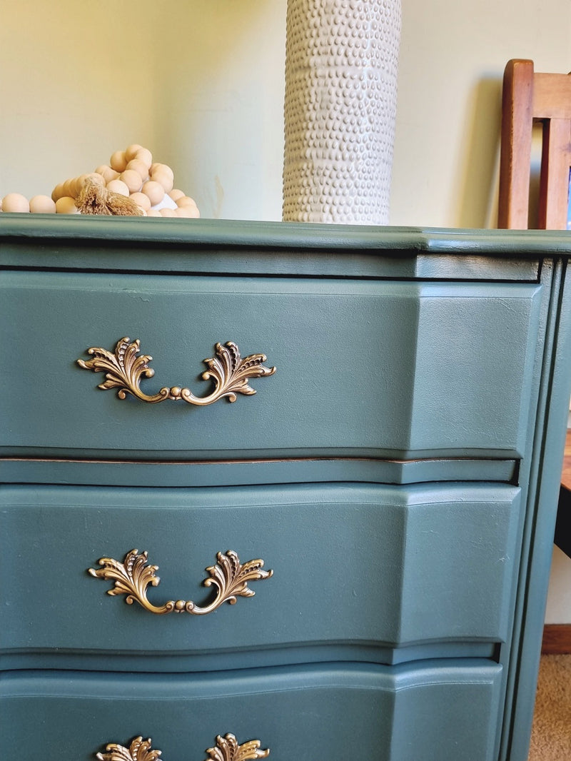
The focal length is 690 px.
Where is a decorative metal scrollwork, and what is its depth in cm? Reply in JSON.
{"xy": [138, 368], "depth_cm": 63.0}
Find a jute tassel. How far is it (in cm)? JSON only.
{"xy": [104, 200], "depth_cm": 68.5}
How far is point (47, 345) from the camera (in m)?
0.627
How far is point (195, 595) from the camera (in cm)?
66.7
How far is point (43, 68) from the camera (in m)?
1.001
